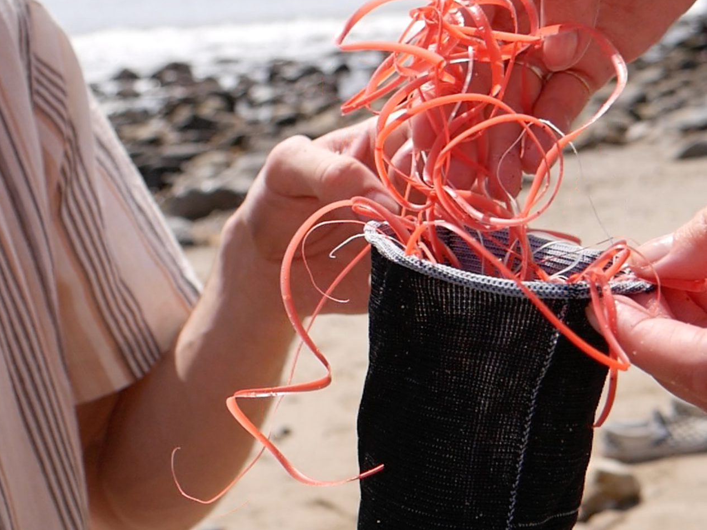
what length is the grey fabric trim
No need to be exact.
10 cm.

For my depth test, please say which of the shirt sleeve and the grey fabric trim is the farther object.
The shirt sleeve.

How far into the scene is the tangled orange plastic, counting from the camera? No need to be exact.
66 cm.

